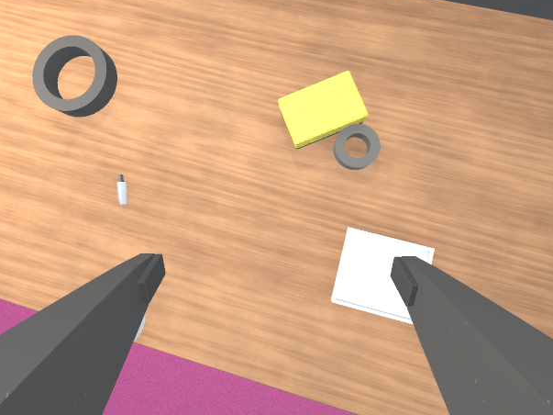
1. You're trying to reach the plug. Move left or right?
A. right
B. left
B
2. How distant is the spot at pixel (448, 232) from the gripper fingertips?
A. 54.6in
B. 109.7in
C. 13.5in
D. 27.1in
C
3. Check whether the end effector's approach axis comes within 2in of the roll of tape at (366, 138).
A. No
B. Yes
A
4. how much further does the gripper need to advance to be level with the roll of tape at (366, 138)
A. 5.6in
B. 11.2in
B
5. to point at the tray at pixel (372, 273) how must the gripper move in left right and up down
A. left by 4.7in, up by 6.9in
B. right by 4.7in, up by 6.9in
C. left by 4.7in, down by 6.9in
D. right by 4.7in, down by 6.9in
D
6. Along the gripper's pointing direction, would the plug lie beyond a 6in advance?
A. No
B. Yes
B
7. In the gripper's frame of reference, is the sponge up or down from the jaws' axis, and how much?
up by 0.7in
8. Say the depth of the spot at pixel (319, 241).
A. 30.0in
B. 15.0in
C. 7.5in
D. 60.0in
B
